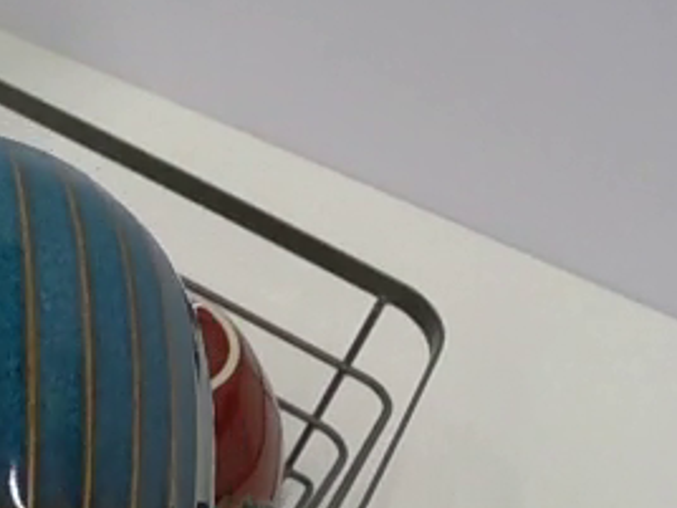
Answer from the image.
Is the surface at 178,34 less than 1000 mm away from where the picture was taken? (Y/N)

Y

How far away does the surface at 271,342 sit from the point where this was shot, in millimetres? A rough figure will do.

480 mm

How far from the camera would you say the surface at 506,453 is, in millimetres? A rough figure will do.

468 mm

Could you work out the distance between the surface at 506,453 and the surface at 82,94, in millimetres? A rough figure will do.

332 mm

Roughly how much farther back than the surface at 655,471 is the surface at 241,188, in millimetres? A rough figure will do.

86 mm

